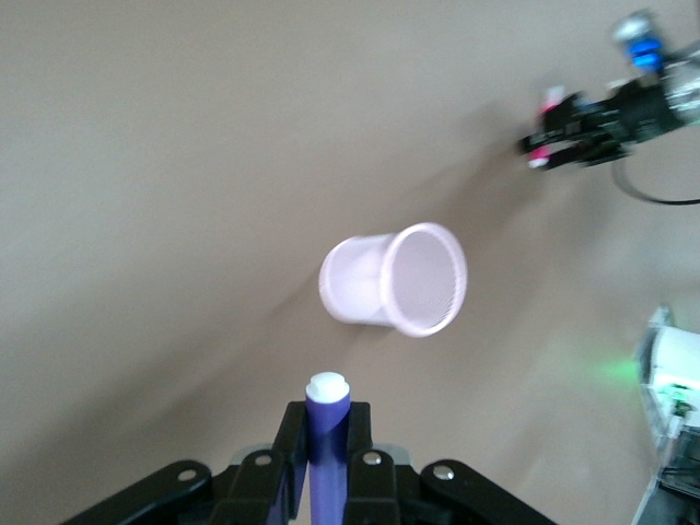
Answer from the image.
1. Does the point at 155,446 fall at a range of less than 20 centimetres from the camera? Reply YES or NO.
NO
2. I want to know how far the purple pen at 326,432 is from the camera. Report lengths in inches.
5.9 inches
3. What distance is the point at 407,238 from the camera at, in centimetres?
32.7 centimetres
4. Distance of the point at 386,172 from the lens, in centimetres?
42.4 centimetres
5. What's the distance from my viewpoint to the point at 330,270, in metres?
0.372 metres
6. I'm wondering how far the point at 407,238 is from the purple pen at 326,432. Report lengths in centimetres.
20.2 centimetres
